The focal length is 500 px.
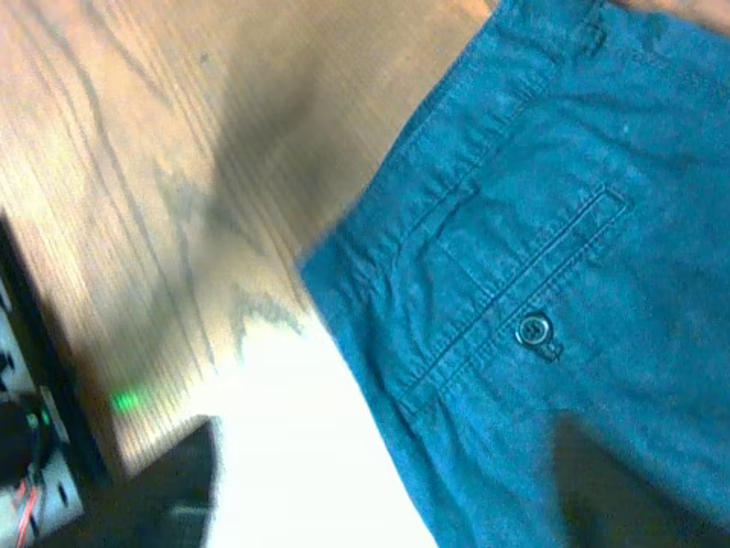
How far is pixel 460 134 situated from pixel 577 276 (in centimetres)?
9.0

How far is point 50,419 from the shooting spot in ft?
1.199

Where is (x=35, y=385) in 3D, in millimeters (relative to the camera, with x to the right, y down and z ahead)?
(-246, 83, 374)

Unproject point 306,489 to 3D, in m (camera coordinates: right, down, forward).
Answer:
(-0.034, 0.124, 0.286)

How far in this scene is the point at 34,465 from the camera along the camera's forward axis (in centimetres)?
35.6

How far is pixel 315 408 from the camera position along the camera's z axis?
0.287 m

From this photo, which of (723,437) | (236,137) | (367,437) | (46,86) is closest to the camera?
(723,437)

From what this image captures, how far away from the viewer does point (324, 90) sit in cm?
30.0

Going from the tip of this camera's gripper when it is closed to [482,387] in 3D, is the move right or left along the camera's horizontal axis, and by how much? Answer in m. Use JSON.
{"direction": "right", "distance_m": 0.054}

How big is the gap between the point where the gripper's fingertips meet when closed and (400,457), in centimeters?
17.0

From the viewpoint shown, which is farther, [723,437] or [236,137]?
[236,137]

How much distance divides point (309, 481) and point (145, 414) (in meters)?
0.139

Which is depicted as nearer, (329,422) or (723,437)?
(723,437)

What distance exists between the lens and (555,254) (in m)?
0.221

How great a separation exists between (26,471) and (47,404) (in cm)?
4.6

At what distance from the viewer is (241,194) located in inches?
12.75

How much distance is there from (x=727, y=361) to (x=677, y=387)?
0.021 m

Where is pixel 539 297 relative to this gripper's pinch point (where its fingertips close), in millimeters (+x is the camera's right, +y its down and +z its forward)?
(77, -24, 129)

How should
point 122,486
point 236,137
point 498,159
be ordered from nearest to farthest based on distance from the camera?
point 122,486
point 498,159
point 236,137

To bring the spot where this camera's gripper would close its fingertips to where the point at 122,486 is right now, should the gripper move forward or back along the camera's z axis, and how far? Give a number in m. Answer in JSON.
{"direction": "back", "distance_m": 0.024}

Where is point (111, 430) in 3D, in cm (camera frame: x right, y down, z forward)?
(-18.5, 11.4, 36.5)

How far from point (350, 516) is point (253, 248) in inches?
6.63

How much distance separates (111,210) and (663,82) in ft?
1.204

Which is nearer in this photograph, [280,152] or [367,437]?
[367,437]

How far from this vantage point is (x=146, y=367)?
1.155 feet

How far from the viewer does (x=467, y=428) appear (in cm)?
23.7

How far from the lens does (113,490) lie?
0.228ft
